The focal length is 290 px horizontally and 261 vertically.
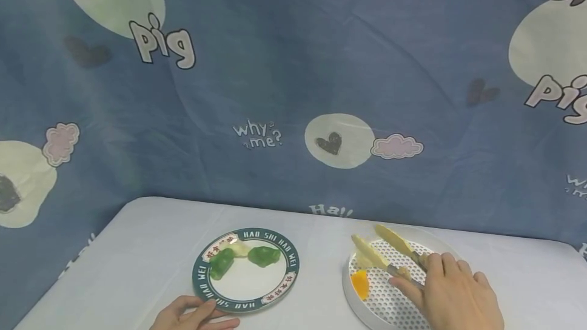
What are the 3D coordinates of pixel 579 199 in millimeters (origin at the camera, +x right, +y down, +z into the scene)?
(521, 68, 464)

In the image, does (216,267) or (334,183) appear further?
(334,183)

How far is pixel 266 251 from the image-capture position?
1.770 feet

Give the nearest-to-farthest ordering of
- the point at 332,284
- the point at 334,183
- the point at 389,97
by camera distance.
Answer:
the point at 389,97 → the point at 332,284 → the point at 334,183

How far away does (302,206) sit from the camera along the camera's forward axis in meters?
0.67

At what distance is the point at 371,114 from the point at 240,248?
0.35 metres

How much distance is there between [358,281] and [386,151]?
0.26 m

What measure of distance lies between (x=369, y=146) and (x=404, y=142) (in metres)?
0.06

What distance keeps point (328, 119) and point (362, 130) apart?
0.199ft

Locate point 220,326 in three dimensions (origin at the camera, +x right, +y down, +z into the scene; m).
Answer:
(-0.110, 0.272, 0.449)

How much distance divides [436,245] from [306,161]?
0.32 meters

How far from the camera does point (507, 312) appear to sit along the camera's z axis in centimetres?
45.6

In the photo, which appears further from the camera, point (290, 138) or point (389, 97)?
point (290, 138)

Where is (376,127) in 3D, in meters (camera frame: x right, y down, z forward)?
(0.140, -0.072, 0.489)

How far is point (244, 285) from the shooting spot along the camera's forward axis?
1.642 ft

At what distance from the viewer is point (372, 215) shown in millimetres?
649

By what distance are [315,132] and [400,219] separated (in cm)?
30.2

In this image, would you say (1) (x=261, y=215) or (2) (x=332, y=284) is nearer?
(2) (x=332, y=284)

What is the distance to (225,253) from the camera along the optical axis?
0.53 metres

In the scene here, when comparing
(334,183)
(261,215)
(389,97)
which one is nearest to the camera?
(389,97)

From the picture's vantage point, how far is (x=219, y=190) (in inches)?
26.80

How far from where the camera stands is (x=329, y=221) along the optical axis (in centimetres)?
64.6

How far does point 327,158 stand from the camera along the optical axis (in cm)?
55.4
